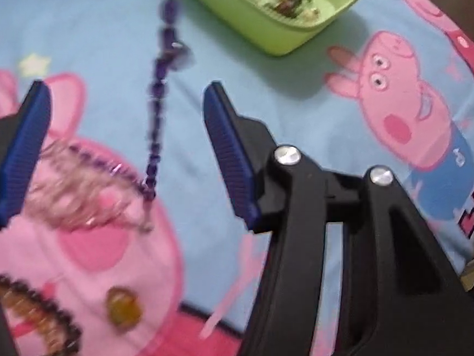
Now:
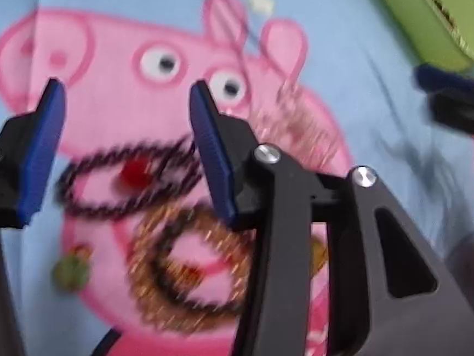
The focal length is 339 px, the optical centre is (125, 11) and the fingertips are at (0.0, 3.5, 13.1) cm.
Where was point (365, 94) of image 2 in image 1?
[169, 118]
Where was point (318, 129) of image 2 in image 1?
[104, 179]
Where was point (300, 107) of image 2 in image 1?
[80, 162]
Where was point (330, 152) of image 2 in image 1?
[126, 199]
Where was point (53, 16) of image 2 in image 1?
out of view
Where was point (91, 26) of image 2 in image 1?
out of view
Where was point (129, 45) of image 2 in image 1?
out of view
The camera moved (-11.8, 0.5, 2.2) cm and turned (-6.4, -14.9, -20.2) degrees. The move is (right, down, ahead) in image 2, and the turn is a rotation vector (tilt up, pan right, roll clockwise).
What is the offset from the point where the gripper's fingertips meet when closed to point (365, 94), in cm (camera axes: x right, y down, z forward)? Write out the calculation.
In image 1: (169, 118)
Lens distortion: too large to triangulate
Depth by eye: about 20.4 cm
Right of the camera: about 18.2 cm
Down from the camera: about 6.3 cm
Offset = (right, down, depth) - fingertips = (18.2, 6.3, 20.4) - (0.0, 3.5, 13.1) = (18.2, 2.8, 7.3) cm
If I closed now, would that point be between the fingertips? no
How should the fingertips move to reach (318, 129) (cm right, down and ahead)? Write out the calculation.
In image 1: (104, 179)
Lens distortion: too large to triangulate
Depth by eye: about 18.3 cm
Right of the camera: about 12.5 cm
Down from the camera: about 7.6 cm
Offset = (right, down, depth) - fingertips = (12.5, 7.6, 18.3) - (0.0, 3.5, 13.1) = (12.5, 4.1, 5.2) cm
If I closed now, would that point be between the fingertips? no
